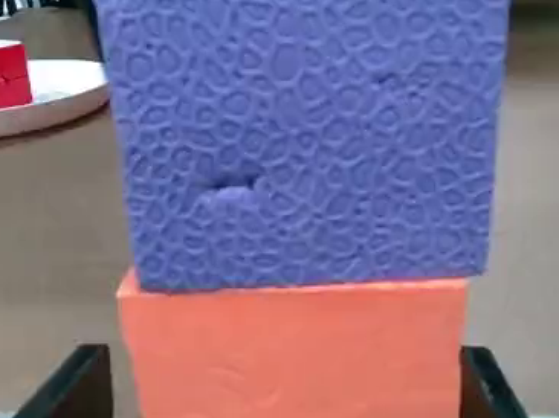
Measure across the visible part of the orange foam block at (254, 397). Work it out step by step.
Physical size ≈ 5.9 cm
Endpoints: (138, 394), (457, 403)
Size in the image = √((457 − 138)² + (403 − 394)²) = 319 px
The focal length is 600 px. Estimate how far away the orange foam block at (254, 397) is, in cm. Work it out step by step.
Distance from the camera = focal length × physical size / size in the image = 600 × 5.9 / 319 = 11.1 cm
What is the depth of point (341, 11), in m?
0.09
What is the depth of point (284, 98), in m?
0.09
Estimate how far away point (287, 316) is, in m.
0.10
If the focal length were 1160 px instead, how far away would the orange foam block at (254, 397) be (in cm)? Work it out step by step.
Distance from the camera = focal length × physical size / size in the image = 1160 × 5.9 / 319 = 21.5 cm
